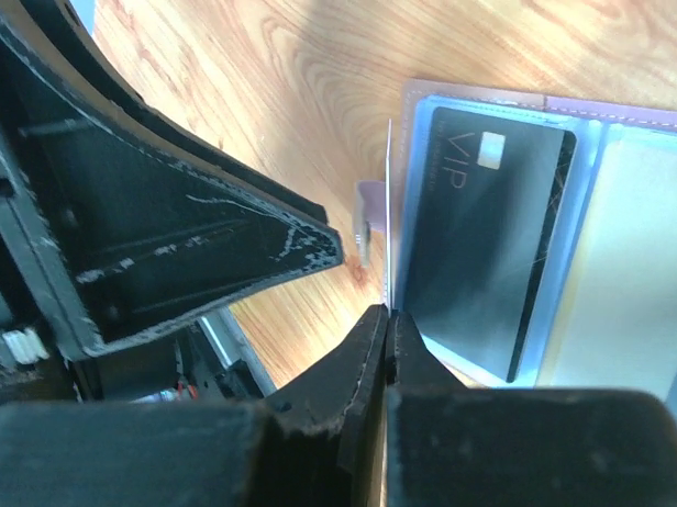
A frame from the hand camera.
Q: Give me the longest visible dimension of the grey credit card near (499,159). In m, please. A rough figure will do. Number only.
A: 0.08
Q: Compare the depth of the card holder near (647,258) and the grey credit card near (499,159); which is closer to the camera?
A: card holder
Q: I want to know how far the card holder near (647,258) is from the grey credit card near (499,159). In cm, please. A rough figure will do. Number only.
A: 5
